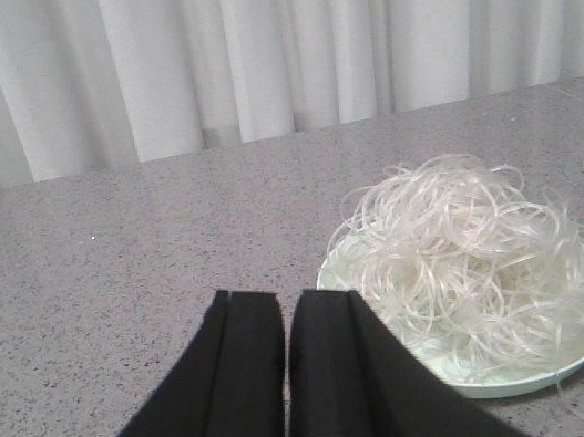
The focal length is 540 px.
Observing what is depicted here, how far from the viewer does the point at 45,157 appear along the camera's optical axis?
0.668m

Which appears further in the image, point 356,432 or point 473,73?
point 473,73

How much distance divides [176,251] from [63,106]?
0.989 feet

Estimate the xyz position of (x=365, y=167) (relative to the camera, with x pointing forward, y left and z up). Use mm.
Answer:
(575, -78, 54)

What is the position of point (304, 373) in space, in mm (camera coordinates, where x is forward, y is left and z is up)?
(89, -2, -25)

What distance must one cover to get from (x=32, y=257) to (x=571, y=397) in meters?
0.447

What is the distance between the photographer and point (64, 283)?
0.460 m

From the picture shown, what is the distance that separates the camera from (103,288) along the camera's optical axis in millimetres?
445

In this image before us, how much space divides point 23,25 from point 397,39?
1.453 ft

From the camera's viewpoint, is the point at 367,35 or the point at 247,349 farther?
the point at 367,35

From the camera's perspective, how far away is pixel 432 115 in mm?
677

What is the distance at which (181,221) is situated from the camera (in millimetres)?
527

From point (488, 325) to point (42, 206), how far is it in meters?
0.495

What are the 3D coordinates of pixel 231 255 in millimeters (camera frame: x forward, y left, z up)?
(461, 52, -31)

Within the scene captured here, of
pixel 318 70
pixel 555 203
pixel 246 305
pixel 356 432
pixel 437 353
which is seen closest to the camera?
pixel 356 432

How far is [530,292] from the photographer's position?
303 millimetres

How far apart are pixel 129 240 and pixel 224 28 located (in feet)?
0.943

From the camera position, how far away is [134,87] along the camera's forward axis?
0.643 meters

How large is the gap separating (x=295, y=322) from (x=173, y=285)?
0.341 meters

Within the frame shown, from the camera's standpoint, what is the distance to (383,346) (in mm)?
90

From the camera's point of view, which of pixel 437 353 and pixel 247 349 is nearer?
pixel 247 349

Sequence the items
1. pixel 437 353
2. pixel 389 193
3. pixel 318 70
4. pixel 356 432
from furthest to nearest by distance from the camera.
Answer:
pixel 318 70 > pixel 389 193 > pixel 437 353 > pixel 356 432

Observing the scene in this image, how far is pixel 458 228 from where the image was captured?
0.319m
